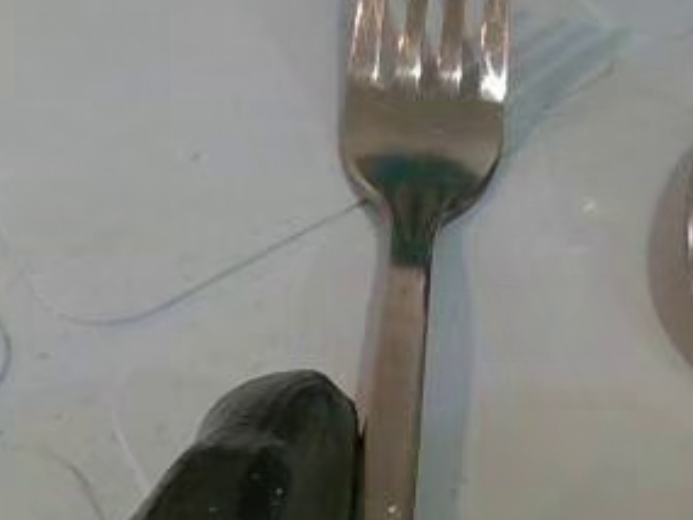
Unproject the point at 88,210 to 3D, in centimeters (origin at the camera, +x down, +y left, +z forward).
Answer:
(-0.6, 3.2, 13.0)

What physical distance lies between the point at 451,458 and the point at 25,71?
0.281 feet

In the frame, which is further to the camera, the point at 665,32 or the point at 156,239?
the point at 665,32

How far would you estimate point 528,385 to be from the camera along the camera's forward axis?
0.366 ft

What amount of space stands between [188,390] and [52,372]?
0.015m

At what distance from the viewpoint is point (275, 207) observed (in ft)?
0.430

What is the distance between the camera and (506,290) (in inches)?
4.80

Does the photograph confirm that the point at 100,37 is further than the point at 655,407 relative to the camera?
Yes

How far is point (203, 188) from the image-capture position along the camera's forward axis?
133mm

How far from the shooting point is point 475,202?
0.133 metres

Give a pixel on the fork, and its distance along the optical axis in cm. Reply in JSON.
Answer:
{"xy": [412, 275], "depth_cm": 12.1}

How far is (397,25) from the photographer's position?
0.154 metres

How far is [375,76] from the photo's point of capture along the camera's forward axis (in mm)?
146

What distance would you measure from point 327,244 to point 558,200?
32 mm

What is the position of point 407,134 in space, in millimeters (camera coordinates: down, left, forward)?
(-17, -9, 138)

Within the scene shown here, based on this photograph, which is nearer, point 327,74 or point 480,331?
point 480,331

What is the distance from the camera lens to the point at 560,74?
15.4 cm

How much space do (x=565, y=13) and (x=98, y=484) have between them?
0.363ft
